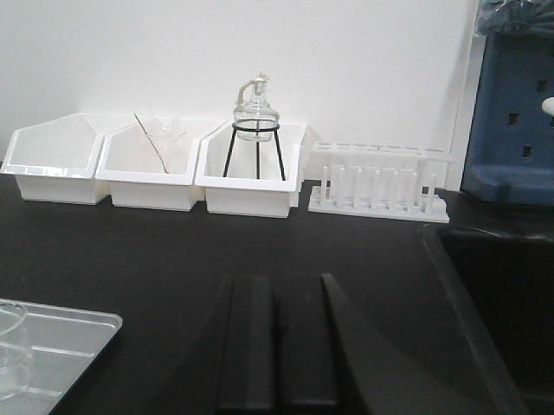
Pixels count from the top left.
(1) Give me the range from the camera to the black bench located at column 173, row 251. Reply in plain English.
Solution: Depth: 55.4 cm.
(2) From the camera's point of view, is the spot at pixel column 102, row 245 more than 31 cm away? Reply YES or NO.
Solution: YES
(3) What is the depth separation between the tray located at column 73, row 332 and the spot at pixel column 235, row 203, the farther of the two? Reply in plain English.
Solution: By about 26.3 cm.
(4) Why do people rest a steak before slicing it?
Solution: Resting lets the juices settle back into the meat so less runs out when it's cut.
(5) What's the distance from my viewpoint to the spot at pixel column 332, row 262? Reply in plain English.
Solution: Looks like 53.8 cm.
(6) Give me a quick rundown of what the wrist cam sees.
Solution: It's a black lab-style worktop against a white wall, with a row of white bins, a clear glass vessel on a dark tripod and a white rack of clear tubes at the back. A silver tray with a clear glass container is at the lower left. On the right there's a blue panel and a dark recess that looks like a sink.
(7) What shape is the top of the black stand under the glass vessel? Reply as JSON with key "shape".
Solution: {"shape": "ring"}
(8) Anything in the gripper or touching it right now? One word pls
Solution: Nothing
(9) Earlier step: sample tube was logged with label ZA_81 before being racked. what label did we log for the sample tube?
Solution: The sample tube was logged with label ZA_81.
